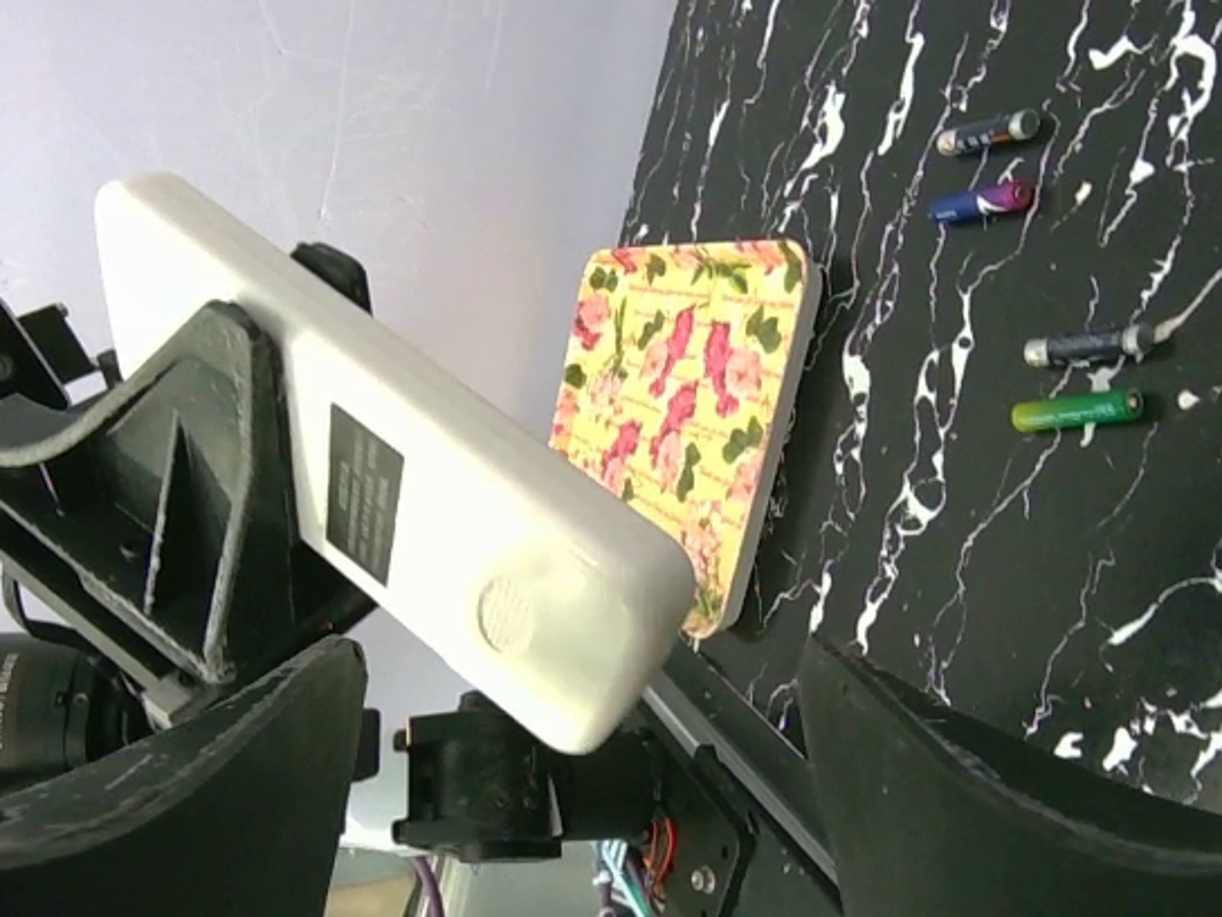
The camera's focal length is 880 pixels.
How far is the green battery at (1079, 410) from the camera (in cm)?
29.1
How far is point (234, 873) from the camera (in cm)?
9.3
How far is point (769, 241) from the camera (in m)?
0.455
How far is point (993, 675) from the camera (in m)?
0.324
